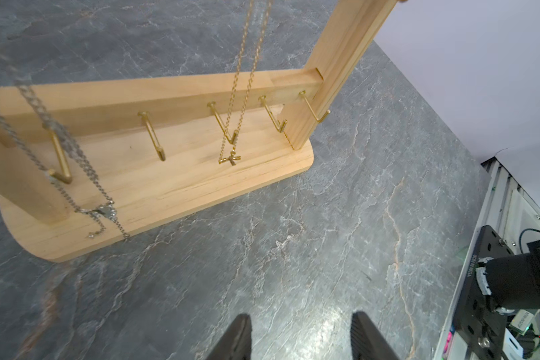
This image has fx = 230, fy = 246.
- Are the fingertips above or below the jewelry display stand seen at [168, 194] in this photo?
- below
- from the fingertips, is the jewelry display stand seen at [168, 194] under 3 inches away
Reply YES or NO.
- NO
